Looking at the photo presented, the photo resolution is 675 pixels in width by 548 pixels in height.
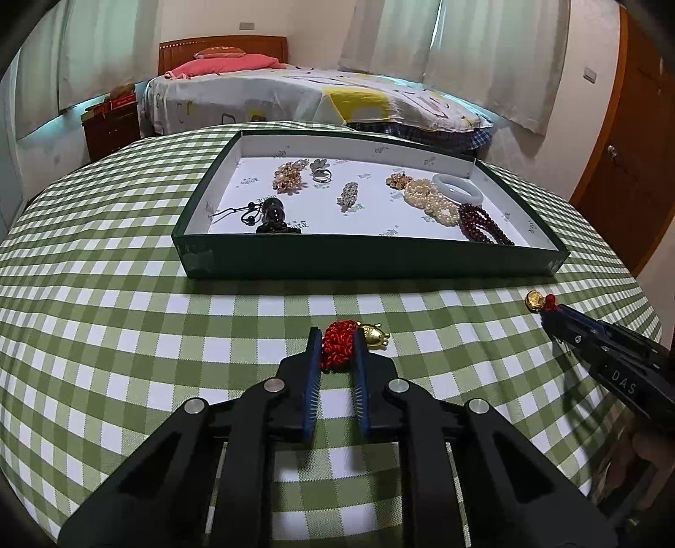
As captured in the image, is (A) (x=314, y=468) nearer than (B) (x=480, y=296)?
Yes

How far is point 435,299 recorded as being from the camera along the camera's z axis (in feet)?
0.54

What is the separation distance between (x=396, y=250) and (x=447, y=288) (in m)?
0.06

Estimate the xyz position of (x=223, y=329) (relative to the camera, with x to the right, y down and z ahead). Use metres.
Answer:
(-0.061, 0.030, 0.127)

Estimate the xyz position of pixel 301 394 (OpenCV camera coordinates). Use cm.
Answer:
(-1.2, 3.9, 7.7)

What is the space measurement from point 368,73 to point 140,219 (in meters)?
2.11

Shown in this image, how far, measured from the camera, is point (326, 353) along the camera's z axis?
0.392 ft

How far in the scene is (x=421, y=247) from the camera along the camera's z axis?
14.8cm

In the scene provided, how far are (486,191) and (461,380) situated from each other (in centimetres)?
28.7

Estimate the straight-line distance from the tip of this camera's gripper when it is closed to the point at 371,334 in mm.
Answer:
18

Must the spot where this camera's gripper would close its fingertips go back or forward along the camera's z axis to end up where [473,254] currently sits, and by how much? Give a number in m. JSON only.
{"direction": "forward", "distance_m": 0.029}

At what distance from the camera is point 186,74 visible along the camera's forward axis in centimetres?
119.2

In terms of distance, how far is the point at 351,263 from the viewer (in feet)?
0.50

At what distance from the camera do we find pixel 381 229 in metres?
0.21

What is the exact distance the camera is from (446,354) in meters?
0.13

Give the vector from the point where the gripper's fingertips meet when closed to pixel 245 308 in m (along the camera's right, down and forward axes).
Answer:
(-0.052, -0.015, 0.008)

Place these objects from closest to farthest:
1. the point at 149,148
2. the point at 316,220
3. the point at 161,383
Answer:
the point at 161,383
the point at 316,220
the point at 149,148

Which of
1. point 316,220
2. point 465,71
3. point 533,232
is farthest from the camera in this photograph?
point 465,71

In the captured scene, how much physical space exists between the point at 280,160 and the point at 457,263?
22.7cm

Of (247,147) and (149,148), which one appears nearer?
(247,147)

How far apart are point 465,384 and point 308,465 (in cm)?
9.1

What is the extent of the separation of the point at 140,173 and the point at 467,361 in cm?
38.7

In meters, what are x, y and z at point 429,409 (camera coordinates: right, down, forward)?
(0.027, 0.040, 0.066)

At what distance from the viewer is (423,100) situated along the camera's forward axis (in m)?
0.92

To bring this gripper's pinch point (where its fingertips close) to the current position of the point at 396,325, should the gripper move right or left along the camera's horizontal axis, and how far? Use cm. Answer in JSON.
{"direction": "right", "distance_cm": 3.3}

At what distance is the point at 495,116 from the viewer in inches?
49.19

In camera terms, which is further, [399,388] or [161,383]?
[161,383]
